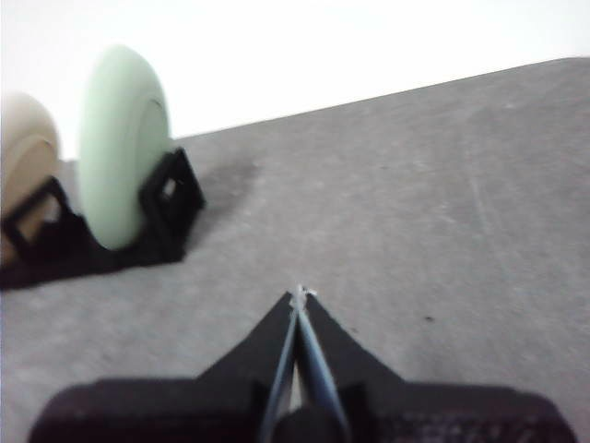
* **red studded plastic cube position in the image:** No red studded plastic cube in view
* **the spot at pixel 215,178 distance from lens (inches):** 22.7
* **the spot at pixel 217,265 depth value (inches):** 15.7
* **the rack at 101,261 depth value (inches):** 16.6
